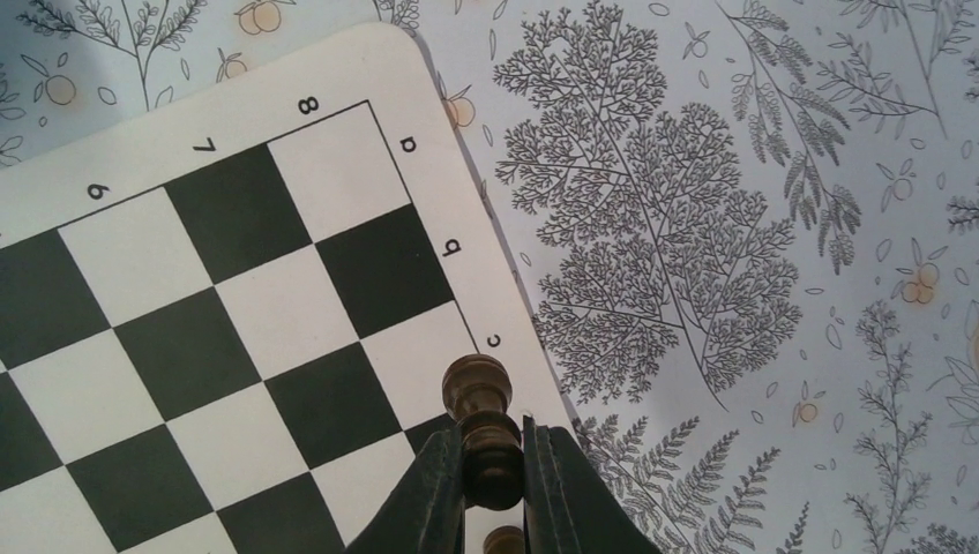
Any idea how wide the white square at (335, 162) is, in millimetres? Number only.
36
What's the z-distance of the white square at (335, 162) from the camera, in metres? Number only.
0.167
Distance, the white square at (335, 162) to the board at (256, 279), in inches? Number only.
1.9
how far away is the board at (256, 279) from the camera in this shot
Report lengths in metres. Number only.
0.169
